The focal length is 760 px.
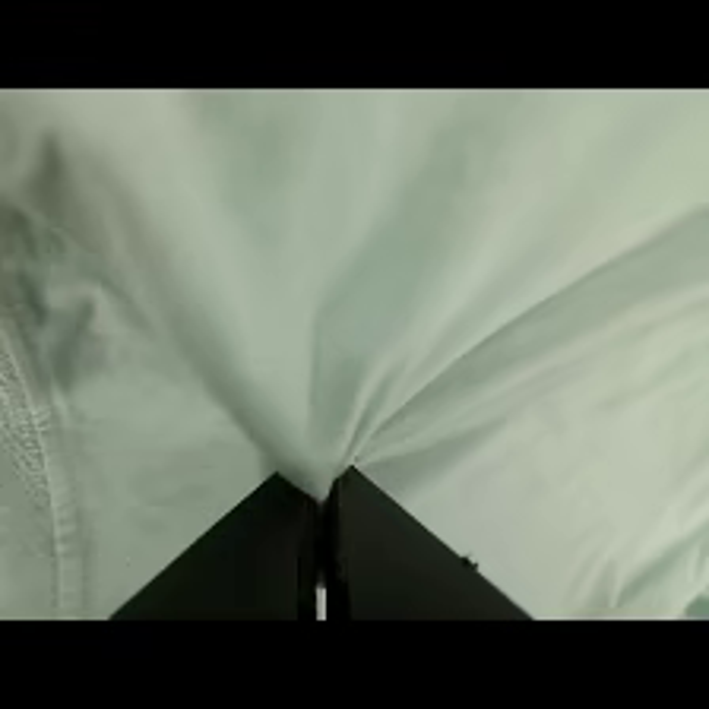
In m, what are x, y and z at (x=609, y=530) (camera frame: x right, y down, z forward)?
(0.132, 0.077, 0.359)

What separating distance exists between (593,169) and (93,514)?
19.8cm

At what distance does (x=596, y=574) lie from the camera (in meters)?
0.369

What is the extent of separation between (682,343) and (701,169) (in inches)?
3.01

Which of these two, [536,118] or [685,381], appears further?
[685,381]

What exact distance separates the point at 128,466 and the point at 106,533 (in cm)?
2.1

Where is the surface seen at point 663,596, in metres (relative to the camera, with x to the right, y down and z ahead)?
(0.182, 0.126, 0.415)

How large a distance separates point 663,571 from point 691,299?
0.532 feet

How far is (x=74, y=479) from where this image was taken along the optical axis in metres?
0.203

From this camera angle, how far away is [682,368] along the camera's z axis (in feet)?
1.107

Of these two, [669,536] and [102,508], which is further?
[669,536]

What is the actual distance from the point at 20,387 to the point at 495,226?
0.503ft

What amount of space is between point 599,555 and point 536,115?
0.219 m

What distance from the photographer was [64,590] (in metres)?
0.214

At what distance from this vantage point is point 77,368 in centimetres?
19.2

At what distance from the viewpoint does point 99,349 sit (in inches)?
7.63

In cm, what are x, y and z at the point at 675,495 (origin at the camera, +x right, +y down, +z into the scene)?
(17.2, 6.4, 37.8)

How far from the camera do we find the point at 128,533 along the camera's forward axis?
0.218 metres

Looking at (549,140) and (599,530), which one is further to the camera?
(599,530)

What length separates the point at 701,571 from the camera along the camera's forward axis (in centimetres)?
42.7

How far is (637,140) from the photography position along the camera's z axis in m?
0.268
